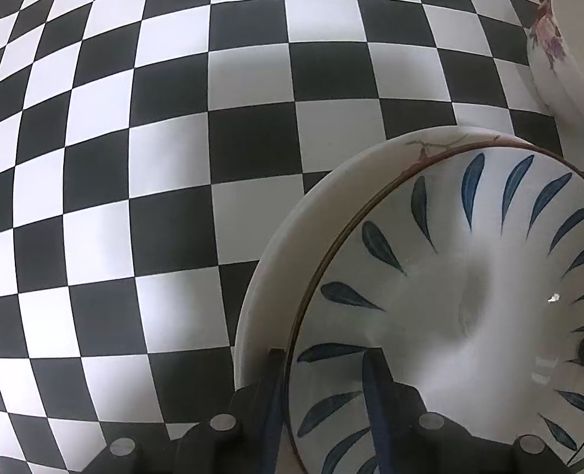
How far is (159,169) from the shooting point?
0.545ft

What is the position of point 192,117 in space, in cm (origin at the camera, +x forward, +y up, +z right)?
(16.7, 6.4, -5.3)

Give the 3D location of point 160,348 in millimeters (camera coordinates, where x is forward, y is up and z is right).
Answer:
(164, -57, -71)

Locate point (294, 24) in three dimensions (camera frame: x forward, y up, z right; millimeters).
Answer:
(171, 125, -1)

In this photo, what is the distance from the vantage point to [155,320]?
0.540 ft

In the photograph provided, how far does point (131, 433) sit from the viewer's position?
16.2 centimetres

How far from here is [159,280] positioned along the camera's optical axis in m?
0.17

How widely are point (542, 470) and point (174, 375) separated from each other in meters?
0.17

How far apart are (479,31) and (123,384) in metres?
0.32

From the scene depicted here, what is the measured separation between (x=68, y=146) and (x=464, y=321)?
236mm

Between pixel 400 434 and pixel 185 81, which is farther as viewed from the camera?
pixel 185 81

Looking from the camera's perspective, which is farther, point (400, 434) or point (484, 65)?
point (484, 65)

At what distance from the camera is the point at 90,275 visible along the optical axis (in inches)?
6.46

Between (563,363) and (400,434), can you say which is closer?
(400,434)

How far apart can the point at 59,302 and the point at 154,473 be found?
0.491ft

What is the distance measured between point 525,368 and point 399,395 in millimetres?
111

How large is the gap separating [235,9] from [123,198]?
0.13m

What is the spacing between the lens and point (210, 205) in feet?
0.55

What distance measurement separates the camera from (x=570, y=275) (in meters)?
0.14

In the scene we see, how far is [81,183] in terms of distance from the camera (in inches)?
6.50

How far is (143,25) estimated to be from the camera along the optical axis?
16.9 centimetres
